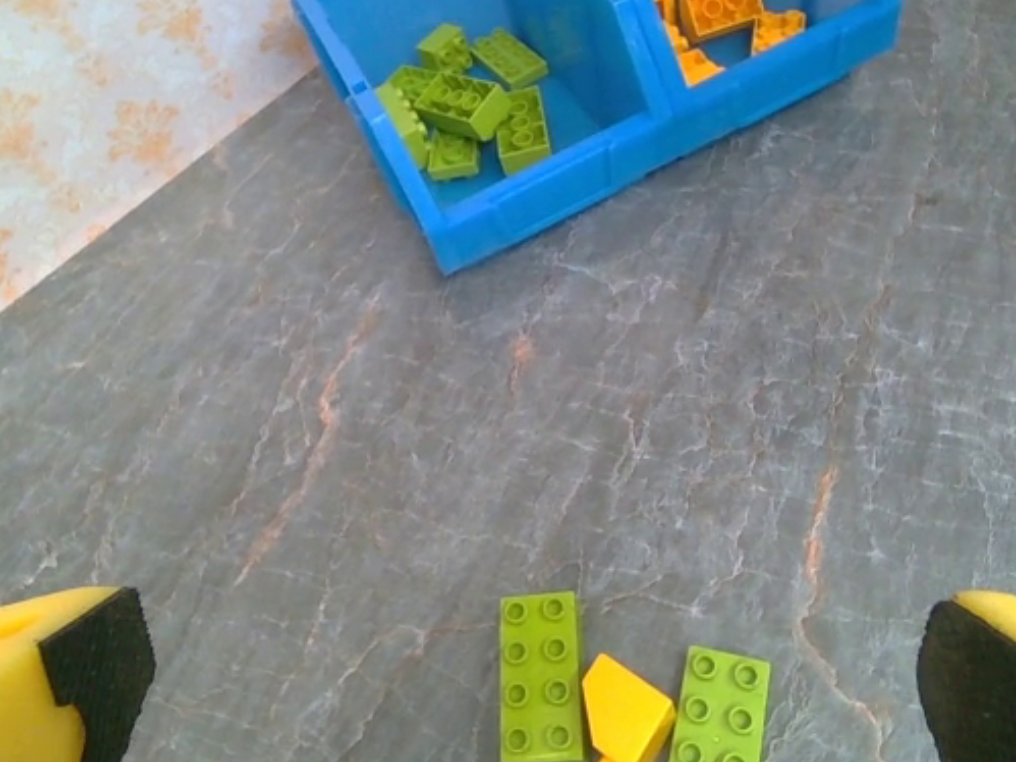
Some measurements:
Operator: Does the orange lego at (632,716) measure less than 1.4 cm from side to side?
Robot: Nope
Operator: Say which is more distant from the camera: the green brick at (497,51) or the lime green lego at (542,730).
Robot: green brick
